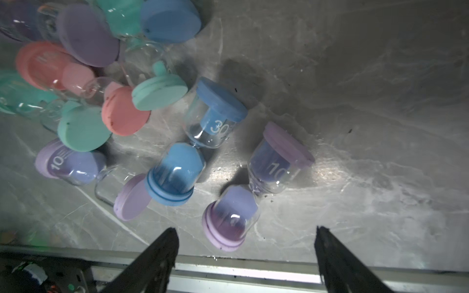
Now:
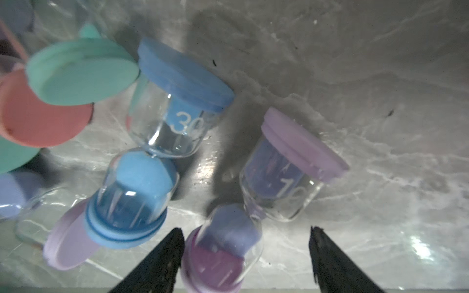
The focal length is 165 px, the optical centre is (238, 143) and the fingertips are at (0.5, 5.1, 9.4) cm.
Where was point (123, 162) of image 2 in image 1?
[173, 148]
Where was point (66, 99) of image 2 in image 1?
[146, 107]
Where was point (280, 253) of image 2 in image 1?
[272, 229]
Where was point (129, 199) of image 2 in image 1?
[176, 172]
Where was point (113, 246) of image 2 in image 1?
[163, 202]
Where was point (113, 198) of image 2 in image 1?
[165, 171]
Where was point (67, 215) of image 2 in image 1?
[130, 182]
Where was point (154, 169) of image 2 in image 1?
[193, 154]
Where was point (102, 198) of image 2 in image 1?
[158, 170]
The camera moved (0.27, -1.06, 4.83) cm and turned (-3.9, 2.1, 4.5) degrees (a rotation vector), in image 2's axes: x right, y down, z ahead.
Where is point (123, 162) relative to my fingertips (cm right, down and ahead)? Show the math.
Same point in image 1: (173, 148)
Lens distortion: small
With the camera's turn undone = (173, 148) rotated by (3.9, -2.1, -4.5) degrees = (166, 142)
Parallax in x = 166 - 123 = 43 px
Pixels from centre = 166 - 238 = -72 px
Depth = (focal length × move right - pixels from centre × move ahead) / parallax = (165 × 0.27 - (-72) × 4.83) / 43 = (44.55 - (-347.76)) / 43 = 392.31 / 43 = 9.1 cm
Right of the camera = (x - centre x) × depth / focal length = (123 - 238) × 9.1 / 165 = -6.3 cm
Down from the camera = (y - centre y) × depth / focal length = (162 - 143) × 9.1 / 165 = 1.0 cm
From the fingertips = (right, down, depth) - fingertips = (-6.3, 1.0, 9.1) - (0.5, 5.1, 9.4) = (-6.8, -4.1, -0.3) cm
If I closed now, would that point be between the fingertips? no
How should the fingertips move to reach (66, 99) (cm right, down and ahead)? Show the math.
Same point in image 1: (146, 107)
Lens distortion: small
With the camera's turn undone = (146, 107) rotated by (3.9, -2.1, -4.5) degrees = (133, 102)
Parallax in x = 133 - 66 = 67 px
Pixels from centre = 133 - 238 = -105 px
Depth = (focal length × move right - pixels from centre × move ahead) / parallax = (165 × 0.27 - (-105) × 4.83) / 67 = (44.55 - (-507.15)) / 67 = 551.7 / 67 = 8.2 cm
Right of the camera ≈ -8.7 cm
Down from the camera ≈ -2.0 cm
From the fingertips = (right, down, depth) - fingertips = (-8.7, -2.0, 8.2) - (0.5, 5.1, 9.4) = (-9.2, -7.1, -1.2) cm
If I closed now, would that point be between the fingertips? no
